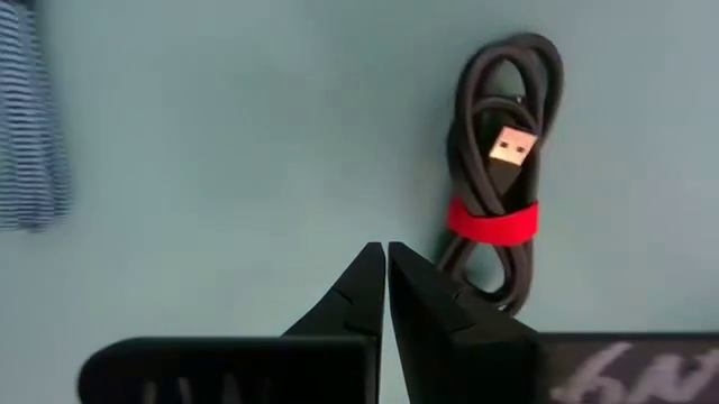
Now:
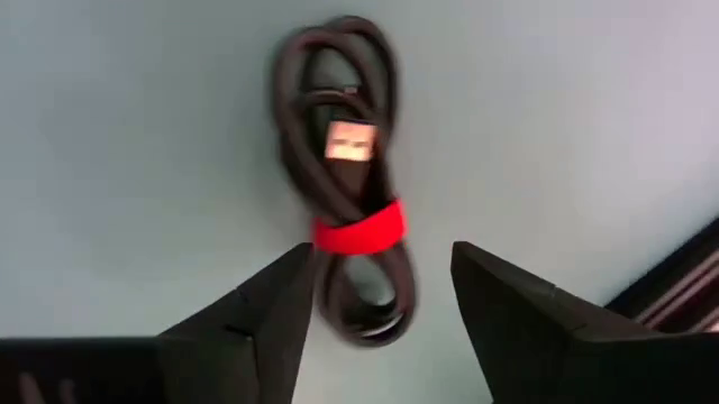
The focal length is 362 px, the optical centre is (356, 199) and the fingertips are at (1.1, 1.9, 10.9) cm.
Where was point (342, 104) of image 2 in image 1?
[510, 112]
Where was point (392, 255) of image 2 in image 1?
[520, 250]
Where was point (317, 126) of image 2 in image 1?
[482, 125]
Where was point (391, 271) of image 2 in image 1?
[514, 262]
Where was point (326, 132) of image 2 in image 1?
[494, 136]
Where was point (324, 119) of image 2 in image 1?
[491, 121]
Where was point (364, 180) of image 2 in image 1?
[513, 181]
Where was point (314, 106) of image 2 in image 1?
[486, 109]
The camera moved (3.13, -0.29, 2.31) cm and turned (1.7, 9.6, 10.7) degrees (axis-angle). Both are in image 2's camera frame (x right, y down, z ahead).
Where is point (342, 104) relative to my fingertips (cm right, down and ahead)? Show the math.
Same point in image 1: (510, 112)
Lens distortion: small
Corrected for the turn = (510, 112) rotated by (-1.7, -9.6, -10.7) degrees = (426, 107)
Parallax in x = 426 - 342 = 84 px
Pixels from centre = 426 - 356 = 70 px
Depth = (focal length * move right - pixels from centre * move ahead) / parallax = (362 * 3.13 - 70 * 2.31) / 84 = (1133.06 - 161.7) / 84 = 971.36 / 84 = 11.6 cm
Right of the camera = (x - centre x) * depth / focal length = (342 - 356) * 11.6 / 362 = -0.4 cm
Down from the camera = (y - centre y) * depth / focal length = (104 - 199) * 11.6 / 362 = -3.0 cm
From the fingertips = (right, down, depth) - fingertips = (-0.4, -3.0, 11.6) - (1.1, 1.9, 10.9) = (-1.5, -4.9, 0.7) cm
Is that point where the fingertips would close? no
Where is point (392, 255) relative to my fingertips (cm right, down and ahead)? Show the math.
Same point in image 1: (520, 250)
Lens distortion: small
Corrected for the turn = (520, 250) rotated by (-1.7, -9.6, -10.7) degrees = (459, 233)
Parallax in x = 459 - 392 = 67 px
Pixels from centre = 459 - 356 = 103 px
Depth = (focal length * move right - pixels from centre * move ahead) / parallax = (362 * 3.13 - 103 * 2.31) / 67 = (1133.06 - 237.93) / 67 = 895.13 / 67 = 13.4 cm
Right of the camera = (x - centre x) * depth / focal length = (392 - 356) * 13.4 / 362 = 1.3 cm
Down from the camera = (y - centre y) * depth / focal length = (255 - 199) * 13.4 / 362 = 2.1 cm
From the fingertips = (right, down, depth) - fingertips = (1.3, 2.1, 13.4) - (1.1, 1.9, 10.9) = (0.2, 0.2, 2.5) cm
Is that point where the fingertips would close? no
